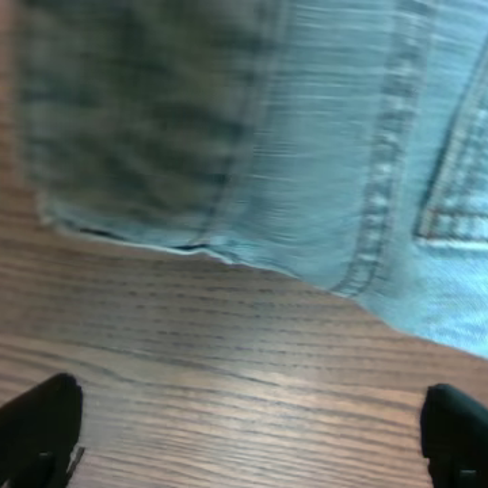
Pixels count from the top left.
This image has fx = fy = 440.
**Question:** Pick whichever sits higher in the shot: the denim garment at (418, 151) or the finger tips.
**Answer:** the denim garment at (418, 151)

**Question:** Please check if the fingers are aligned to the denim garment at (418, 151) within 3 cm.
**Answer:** nope

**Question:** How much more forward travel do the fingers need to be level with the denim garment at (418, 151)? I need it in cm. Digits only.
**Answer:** 8.5

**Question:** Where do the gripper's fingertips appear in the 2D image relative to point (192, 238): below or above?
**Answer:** below

